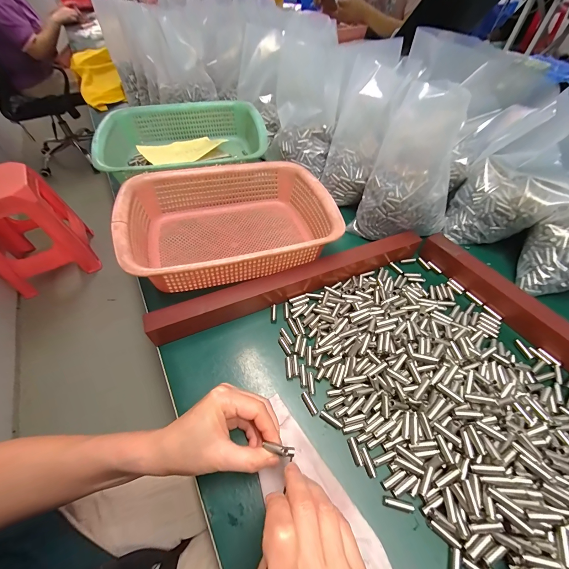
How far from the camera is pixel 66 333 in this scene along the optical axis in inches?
51.23

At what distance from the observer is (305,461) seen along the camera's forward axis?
26.2 centimetres

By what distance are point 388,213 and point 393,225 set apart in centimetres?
2.9

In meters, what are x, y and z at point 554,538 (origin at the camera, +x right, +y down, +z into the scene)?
(0.212, 0.200, 0.214)

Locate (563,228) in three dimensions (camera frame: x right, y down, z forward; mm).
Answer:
(370, -74, 361)

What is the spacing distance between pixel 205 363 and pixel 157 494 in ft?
0.600

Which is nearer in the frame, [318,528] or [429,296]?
[318,528]

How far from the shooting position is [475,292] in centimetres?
38.6

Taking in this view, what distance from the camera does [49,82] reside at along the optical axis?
1461mm

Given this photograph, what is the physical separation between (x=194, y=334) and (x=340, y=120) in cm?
42.4

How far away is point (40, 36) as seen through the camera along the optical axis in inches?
50.47

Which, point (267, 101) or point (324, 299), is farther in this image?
point (267, 101)

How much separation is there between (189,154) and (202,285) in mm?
344

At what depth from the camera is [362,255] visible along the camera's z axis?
0.388 m

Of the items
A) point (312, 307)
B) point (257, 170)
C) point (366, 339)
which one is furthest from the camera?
point (257, 170)

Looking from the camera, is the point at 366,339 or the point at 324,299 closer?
the point at 366,339

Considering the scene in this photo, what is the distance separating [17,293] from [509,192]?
5.642 ft

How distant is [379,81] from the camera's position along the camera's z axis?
42.1 cm

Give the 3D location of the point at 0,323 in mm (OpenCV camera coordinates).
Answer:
(-1247, 171, 1195)

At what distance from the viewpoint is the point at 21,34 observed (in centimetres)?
127.5

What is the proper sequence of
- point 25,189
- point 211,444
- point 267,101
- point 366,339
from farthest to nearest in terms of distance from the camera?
1. point 25,189
2. point 267,101
3. point 366,339
4. point 211,444

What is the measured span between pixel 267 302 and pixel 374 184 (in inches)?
9.49

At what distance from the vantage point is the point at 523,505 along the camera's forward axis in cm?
22.1
